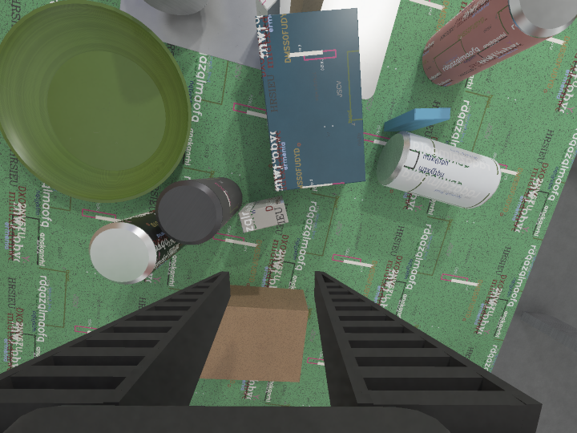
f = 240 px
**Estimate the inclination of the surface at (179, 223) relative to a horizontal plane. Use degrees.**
0

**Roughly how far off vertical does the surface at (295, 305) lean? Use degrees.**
0

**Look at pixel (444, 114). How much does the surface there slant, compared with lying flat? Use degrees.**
1

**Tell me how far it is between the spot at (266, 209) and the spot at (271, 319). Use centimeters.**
14

